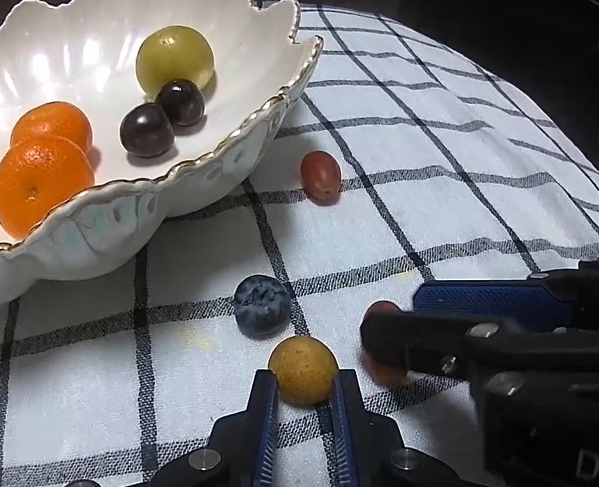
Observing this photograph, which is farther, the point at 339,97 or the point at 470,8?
the point at 470,8

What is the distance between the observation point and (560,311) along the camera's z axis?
0.105 metres

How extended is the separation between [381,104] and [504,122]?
9.1cm

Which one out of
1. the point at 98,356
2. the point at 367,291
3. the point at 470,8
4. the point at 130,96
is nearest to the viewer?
the point at 98,356

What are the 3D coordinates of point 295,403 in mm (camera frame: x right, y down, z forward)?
(-1, 52, 127)

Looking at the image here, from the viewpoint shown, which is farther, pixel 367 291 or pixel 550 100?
pixel 550 100

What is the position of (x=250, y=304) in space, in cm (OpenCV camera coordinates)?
(-1.7, 2.1, 14.1)

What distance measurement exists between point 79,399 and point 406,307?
130 mm

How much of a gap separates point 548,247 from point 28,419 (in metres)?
0.242

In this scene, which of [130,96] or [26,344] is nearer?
[26,344]

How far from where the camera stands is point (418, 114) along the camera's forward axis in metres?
0.252

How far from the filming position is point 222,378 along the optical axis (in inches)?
5.26

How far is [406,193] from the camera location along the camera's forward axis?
20.1cm

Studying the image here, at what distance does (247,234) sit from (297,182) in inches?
1.65

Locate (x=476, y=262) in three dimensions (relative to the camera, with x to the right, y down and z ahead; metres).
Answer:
(0.081, 0.008, 0.174)

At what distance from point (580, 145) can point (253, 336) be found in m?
0.551

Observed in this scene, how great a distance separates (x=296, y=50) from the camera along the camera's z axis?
17.8 cm

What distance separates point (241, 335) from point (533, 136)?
242 millimetres

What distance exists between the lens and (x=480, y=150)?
231 mm

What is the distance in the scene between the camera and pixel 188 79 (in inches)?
8.39

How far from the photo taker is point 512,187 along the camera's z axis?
21.0cm

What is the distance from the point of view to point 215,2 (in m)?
0.240

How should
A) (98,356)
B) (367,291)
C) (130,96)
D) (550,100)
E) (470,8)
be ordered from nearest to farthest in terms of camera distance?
(98,356), (367,291), (130,96), (550,100), (470,8)
